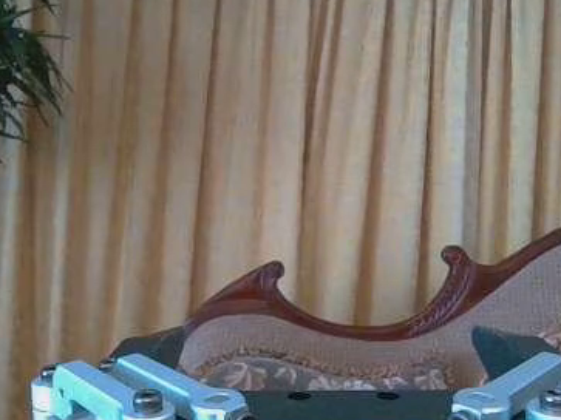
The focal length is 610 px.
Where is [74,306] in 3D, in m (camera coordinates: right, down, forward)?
(-0.791, 0.372, 2.378)

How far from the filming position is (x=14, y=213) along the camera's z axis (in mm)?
2369

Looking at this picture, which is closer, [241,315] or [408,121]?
[241,315]

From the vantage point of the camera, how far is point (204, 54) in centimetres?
239.9

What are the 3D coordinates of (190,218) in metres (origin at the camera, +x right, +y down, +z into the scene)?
(-0.350, 0.032, 2.406)

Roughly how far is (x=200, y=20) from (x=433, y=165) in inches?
42.69

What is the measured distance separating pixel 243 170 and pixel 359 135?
47.7 centimetres

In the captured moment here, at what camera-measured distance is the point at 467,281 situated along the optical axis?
1891 millimetres

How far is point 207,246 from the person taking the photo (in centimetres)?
241.2

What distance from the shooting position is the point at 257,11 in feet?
7.88

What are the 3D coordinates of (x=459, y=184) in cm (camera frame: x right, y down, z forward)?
(70.1, -10.0, 235.7)

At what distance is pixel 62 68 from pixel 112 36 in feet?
0.75

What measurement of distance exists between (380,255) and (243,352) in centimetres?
93.1

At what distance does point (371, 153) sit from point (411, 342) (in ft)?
2.74

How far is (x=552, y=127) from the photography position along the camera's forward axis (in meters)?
2.43

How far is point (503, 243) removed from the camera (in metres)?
2.42

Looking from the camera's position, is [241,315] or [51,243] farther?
[51,243]

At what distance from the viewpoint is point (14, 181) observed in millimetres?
2369

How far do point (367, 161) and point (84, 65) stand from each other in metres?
1.17

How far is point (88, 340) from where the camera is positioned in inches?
94.66

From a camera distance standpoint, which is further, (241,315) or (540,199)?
(540,199)
